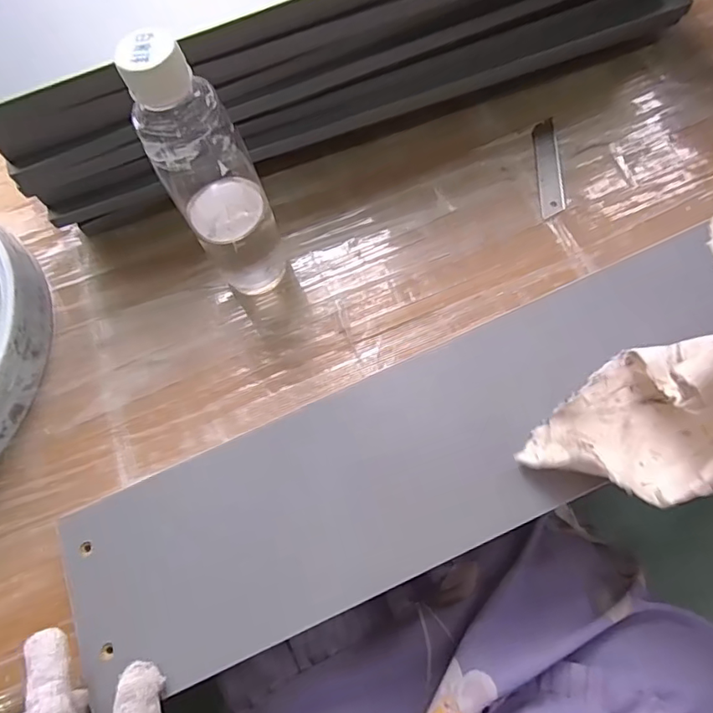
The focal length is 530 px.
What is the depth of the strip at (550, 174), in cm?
43.3
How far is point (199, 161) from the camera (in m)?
0.314
